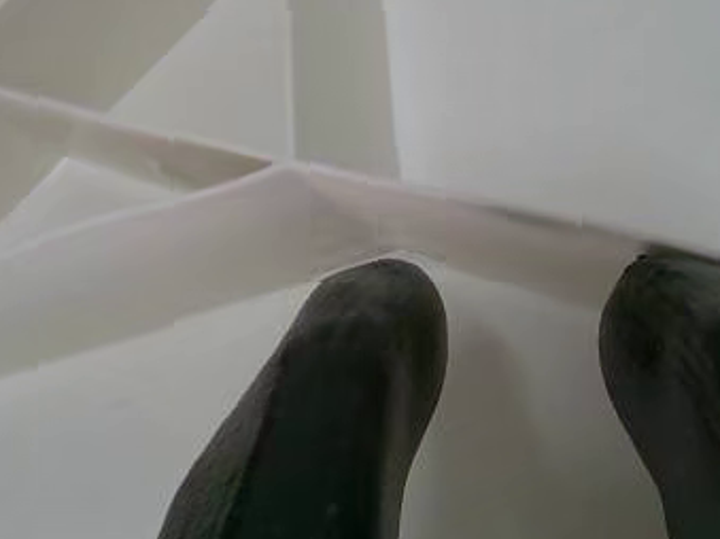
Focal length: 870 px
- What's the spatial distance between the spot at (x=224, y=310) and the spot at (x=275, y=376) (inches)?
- About 2.6 in.
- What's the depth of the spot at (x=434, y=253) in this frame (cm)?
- About 12.7 cm.
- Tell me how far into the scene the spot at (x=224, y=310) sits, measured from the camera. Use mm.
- About 139 mm.
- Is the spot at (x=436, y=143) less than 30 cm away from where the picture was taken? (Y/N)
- Y.
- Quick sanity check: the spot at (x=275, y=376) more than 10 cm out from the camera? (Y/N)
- N.
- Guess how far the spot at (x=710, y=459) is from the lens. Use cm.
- About 6.6 cm.
